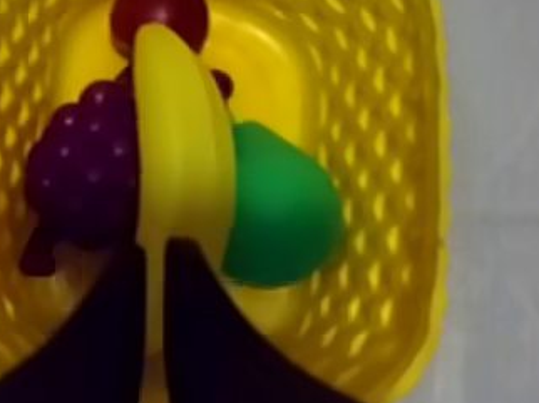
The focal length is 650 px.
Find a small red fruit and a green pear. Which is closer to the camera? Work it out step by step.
Small red fruit: at (161, 5), depth ~ 30.0 cm
Green pear: at (278, 209), depth ~ 26.5 cm
Comparison: 26.5 < 30.0
Answer: green pear
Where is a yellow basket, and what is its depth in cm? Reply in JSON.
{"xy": [389, 51], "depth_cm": 28.2}
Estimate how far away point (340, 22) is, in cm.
31.0
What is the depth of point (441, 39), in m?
0.241
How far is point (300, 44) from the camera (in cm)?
33.8
